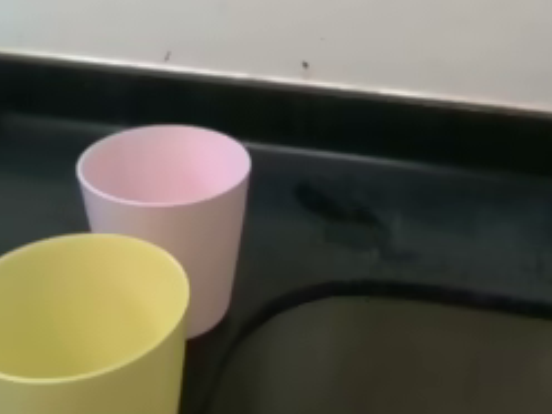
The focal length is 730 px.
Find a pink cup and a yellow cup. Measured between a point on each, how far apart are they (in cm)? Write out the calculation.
Pink cup: pixel (161, 174), depth ~ 35.7 cm
Yellow cup: pixel (67, 312), depth ~ 27.5 cm
Difference across the image ~ 5.4 cm
Depth difference = 35.7 - 27.5 = 8.2 cm
Distance = sqrt(difference across the image**2 + depth difference**2) = sqrt(5.4**2 + 8.2**2) = 9.8 cm
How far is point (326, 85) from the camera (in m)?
0.505
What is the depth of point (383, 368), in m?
0.384
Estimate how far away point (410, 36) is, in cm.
48.5
